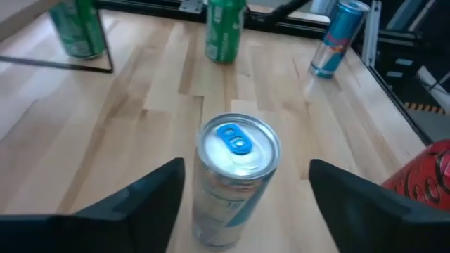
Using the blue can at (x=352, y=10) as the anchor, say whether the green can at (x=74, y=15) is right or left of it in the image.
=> left
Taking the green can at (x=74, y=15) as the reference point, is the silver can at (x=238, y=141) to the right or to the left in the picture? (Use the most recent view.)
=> right
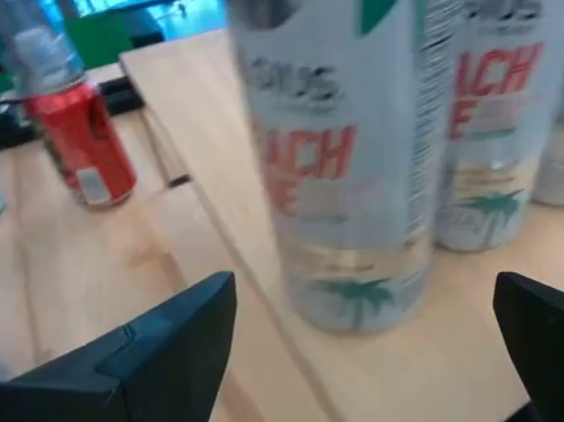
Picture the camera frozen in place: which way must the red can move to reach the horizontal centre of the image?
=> right
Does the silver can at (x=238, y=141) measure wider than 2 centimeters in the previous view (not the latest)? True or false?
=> True.
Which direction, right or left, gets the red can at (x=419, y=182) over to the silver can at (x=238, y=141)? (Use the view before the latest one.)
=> left
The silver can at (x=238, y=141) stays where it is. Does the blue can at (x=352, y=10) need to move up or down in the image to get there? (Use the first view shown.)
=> down
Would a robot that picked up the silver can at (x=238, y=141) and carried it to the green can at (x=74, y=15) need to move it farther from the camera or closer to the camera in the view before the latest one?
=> farther
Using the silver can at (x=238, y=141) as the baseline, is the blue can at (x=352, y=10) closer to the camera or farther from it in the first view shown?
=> farther
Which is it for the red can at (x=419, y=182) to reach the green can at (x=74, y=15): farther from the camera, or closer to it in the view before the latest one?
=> farther
